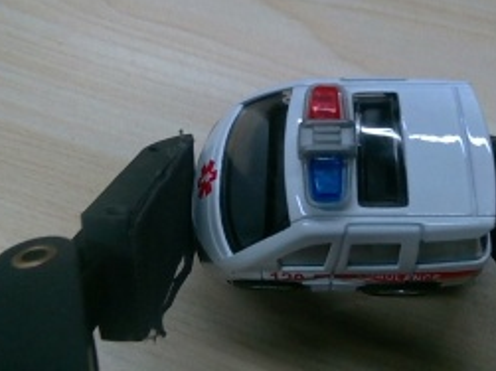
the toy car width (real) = 52mm.
